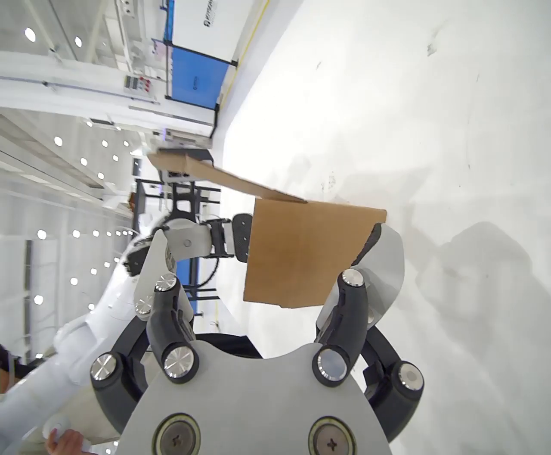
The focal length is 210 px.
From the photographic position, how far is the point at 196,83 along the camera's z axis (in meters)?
2.848

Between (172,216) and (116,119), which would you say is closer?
(172,216)

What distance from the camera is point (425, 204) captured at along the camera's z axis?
13.6 cm

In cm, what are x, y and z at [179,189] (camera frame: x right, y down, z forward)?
(-12.7, -4.3, 30.2)

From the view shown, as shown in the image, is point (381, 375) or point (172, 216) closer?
point (381, 375)

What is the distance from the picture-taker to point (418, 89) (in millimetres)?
143

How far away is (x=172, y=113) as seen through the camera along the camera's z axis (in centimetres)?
311.1

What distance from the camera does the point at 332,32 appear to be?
242mm

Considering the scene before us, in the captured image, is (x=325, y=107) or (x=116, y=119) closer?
(x=325, y=107)

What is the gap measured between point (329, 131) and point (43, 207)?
218.99 inches

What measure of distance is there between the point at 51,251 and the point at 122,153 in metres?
2.517

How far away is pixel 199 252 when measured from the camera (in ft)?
0.831

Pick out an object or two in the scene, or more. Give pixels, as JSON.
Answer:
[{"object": "carton", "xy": [301, 253]}]

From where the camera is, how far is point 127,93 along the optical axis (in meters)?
2.873

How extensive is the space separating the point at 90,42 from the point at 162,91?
6.240ft

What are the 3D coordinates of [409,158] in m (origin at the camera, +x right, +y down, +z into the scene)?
(0.108, -0.045, 0.149)

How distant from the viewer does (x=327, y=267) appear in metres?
0.152

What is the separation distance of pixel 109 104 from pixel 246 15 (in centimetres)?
219.0
